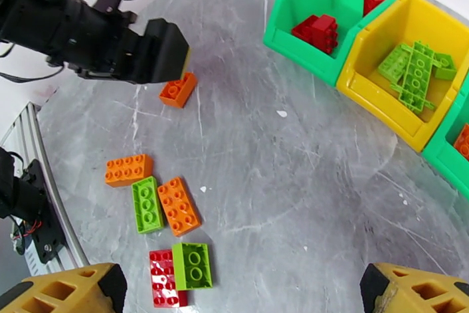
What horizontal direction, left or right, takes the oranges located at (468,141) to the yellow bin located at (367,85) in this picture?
Left
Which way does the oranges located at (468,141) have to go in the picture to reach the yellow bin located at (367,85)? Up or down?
Up
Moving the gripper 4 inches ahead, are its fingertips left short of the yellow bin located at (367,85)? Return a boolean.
True
